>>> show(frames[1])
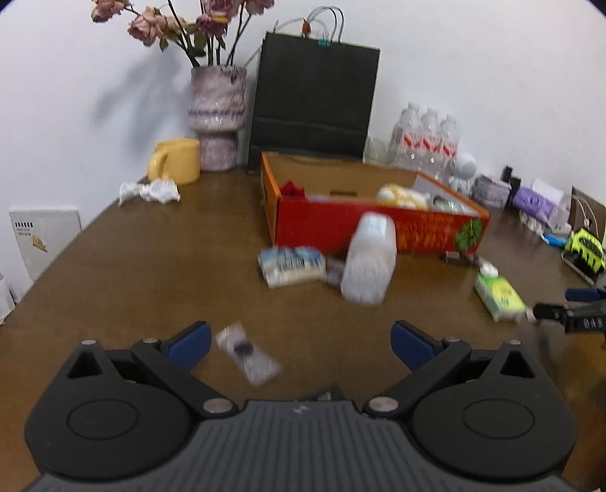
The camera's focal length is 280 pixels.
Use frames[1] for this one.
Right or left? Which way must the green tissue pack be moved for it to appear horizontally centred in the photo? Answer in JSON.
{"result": "left"}
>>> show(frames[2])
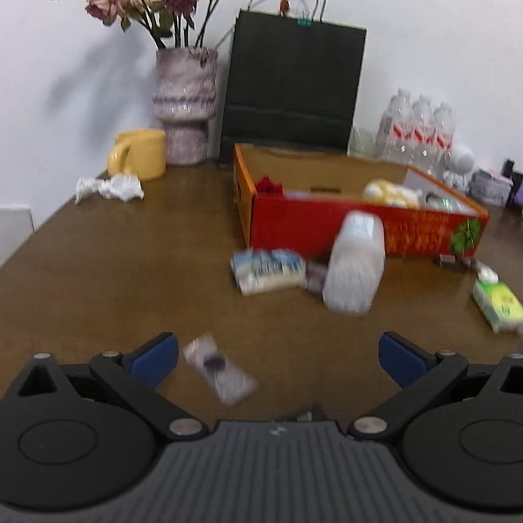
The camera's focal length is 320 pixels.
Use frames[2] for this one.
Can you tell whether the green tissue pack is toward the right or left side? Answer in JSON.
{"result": "right"}
